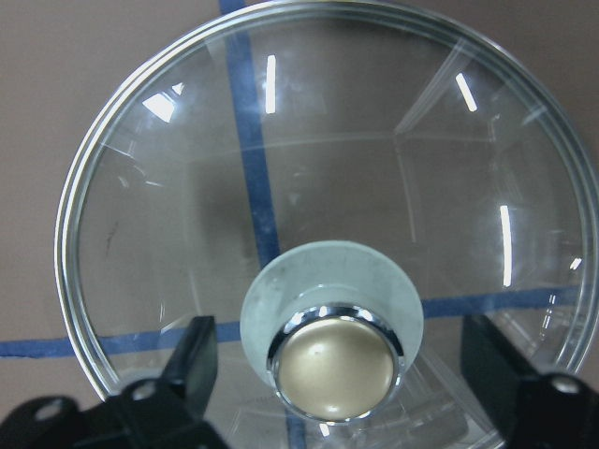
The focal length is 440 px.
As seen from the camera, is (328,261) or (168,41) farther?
(168,41)

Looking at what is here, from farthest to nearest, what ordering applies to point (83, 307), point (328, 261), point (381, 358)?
1. point (83, 307)
2. point (328, 261)
3. point (381, 358)

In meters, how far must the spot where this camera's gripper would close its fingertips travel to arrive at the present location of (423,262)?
0.060

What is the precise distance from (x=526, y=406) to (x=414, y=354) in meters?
0.060

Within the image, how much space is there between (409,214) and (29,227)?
0.169 metres

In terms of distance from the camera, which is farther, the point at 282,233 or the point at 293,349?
the point at 282,233

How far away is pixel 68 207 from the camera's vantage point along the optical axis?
188mm

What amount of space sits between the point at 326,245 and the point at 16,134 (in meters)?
0.140

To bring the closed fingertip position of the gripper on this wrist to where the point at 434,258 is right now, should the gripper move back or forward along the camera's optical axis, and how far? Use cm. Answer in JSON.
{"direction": "forward", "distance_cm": 3.8}

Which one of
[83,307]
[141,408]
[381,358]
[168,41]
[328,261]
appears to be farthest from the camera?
[83,307]

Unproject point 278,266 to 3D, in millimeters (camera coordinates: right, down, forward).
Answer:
(-10, 16, 157)

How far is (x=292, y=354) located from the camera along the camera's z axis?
13.4 cm

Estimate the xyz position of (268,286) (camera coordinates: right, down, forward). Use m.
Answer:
(-0.014, 0.022, 0.154)

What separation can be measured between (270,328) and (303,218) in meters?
0.060

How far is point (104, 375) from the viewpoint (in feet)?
0.679

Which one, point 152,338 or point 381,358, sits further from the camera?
point 152,338

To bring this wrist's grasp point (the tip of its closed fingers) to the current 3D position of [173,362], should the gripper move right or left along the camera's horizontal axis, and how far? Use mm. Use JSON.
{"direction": "left", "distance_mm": 46}

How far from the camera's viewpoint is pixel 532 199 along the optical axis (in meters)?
0.190

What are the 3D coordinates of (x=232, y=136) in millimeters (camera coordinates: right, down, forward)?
(-31, -36, 184)

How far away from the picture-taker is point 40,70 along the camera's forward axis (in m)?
0.178

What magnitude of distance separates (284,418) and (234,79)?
0.536 feet

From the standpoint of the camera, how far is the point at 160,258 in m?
0.198

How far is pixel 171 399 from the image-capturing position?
0.321ft

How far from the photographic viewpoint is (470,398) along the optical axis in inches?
8.50

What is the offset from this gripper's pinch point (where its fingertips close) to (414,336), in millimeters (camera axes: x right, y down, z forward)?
(28, 3, 2)

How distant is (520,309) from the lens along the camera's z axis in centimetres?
20.3

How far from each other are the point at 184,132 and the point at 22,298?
112mm
